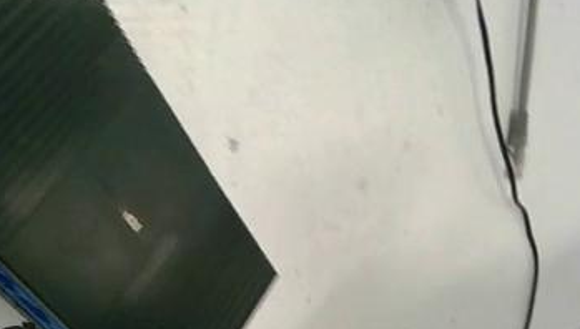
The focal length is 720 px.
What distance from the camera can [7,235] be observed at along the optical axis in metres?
0.165

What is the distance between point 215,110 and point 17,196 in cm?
10.2

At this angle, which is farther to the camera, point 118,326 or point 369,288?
point 369,288

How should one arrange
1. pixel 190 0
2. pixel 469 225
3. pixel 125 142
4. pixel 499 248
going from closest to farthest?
pixel 125 142 → pixel 190 0 → pixel 469 225 → pixel 499 248

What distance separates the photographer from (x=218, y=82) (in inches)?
10.16

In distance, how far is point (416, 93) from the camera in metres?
0.374

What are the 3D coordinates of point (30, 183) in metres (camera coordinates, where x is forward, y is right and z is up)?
(0.170, -0.062, -0.005)

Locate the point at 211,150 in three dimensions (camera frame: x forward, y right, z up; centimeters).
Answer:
(25.7, -2.8, 0.5)

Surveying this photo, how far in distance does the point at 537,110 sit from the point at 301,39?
27.4 cm

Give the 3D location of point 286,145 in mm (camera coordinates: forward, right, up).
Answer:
(293, -2, 7)

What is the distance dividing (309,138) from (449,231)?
0.152 meters

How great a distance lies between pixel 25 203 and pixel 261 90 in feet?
0.413

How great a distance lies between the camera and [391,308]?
1.235ft

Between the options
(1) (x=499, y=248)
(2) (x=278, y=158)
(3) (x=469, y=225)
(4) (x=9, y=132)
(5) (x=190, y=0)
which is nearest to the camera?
(4) (x=9, y=132)

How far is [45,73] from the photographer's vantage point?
6.74 inches

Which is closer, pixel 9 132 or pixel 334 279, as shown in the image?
pixel 9 132

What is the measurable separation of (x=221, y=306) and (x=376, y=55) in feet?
0.524

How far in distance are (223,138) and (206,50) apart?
0.031 m

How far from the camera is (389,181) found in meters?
0.361

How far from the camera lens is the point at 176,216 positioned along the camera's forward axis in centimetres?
20.9

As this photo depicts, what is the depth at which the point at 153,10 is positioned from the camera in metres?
0.232

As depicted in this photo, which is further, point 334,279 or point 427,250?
point 427,250

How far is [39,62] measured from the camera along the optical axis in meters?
0.170
